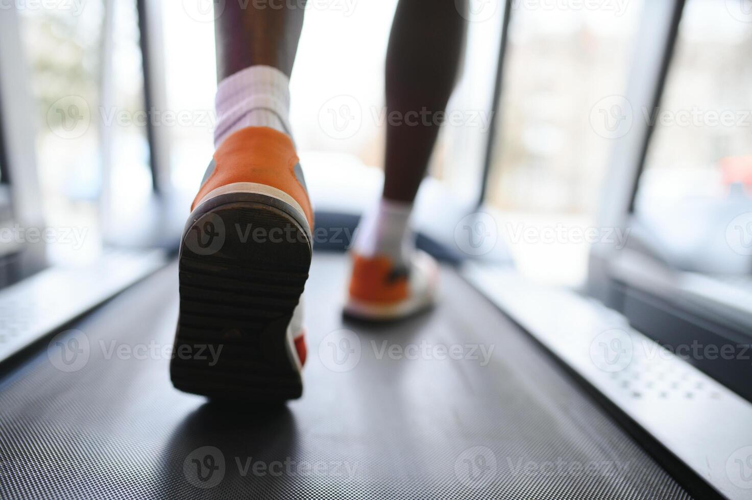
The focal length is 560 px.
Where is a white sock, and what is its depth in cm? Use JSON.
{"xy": [252, 101], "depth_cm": 44.2}
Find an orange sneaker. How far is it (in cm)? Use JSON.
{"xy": [244, 274], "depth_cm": 38.8}
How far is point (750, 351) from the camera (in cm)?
57.9
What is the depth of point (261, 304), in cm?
40.0
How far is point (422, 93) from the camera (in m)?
0.633
